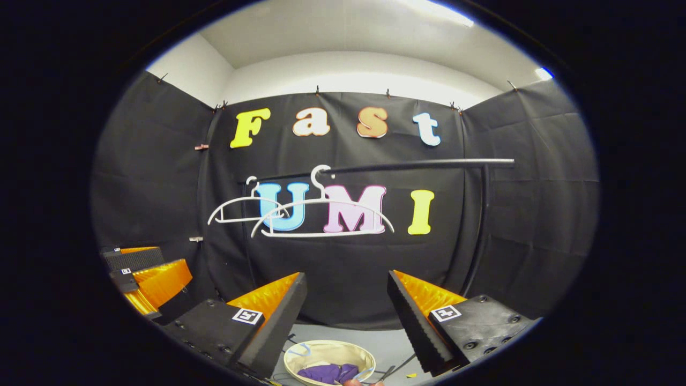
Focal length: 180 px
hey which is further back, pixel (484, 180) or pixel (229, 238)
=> pixel (229, 238)
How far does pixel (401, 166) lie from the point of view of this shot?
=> 321 mm
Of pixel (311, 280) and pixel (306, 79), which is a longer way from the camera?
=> pixel (306, 79)
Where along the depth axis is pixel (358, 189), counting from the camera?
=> 955 mm
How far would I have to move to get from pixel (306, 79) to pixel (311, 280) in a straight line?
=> 1825 mm
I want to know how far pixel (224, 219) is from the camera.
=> 919 mm
